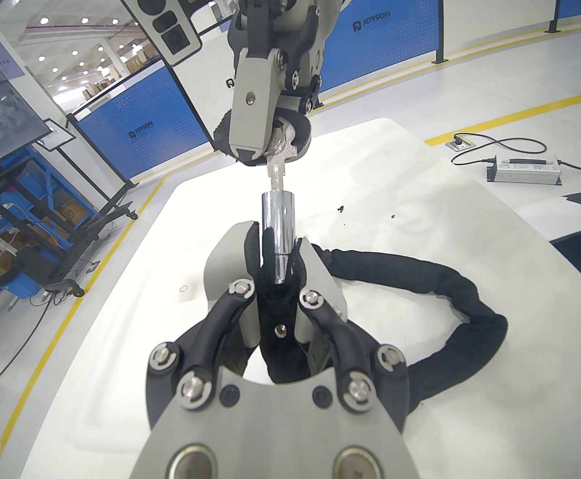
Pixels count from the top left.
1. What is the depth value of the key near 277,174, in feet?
0.4 ft
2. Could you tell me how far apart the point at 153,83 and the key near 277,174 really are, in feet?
10.8 ft
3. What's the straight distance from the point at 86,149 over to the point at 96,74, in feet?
3.7 ft
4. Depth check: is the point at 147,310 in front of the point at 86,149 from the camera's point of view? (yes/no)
yes
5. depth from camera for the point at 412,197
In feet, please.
1.0 ft
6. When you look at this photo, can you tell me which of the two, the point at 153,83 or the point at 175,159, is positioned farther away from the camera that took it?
the point at 175,159
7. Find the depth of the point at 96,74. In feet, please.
9.4 ft
